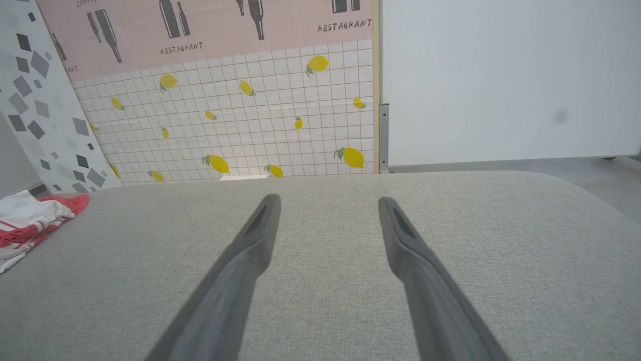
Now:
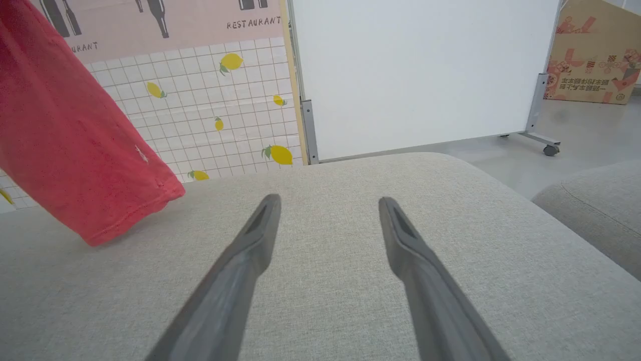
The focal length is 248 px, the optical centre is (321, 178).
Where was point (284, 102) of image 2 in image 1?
[363, 105]
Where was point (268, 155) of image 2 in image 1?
[340, 157]
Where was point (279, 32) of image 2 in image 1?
[368, 35]
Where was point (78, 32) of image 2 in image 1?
[187, 33]
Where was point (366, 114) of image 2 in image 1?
[447, 121]
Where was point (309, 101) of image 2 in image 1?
[387, 105]
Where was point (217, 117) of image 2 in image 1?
[298, 116]
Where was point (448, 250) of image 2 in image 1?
[580, 291]
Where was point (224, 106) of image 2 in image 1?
[305, 106]
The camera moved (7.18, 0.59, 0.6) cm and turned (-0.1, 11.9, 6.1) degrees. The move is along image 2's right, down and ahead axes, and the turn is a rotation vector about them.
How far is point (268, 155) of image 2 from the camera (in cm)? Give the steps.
Same point in image 1: (340, 157)
Lens distortion: small
Corrected for the turn = (340, 157) rotated by (0.1, -11.9, -6.1) degrees = (286, 157)
Parallax in x = 286 - 268 = 18 px
Pixels from centre = 286 - 321 = -35 px
Depth = (focal length × move right - pixels from centre × move ahead) / parallax = (248 × 7.18 - (-35) × 0.6) / 18 = (1780.64 - (-21)) / 18 = 1801.64 / 18 = 100.1 cm
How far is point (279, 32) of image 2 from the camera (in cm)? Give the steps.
Same point in image 1: (368, 35)
Lens distortion: small
Corrected for the turn = (368, 35) rotated by (0.1, -11.9, -6.1) degrees = (301, 35)
Parallax in x = 301 - 279 = 22 px
Pixels from centre = 301 - 321 = -20 px
Depth = (focal length × move right - pixels from centre × move ahead) / parallax = (248 × 7.18 - (-20) × 0.6) / 22 = (1780.64 - (-12)) / 22 = 1792.64 / 22 = 81.5 cm
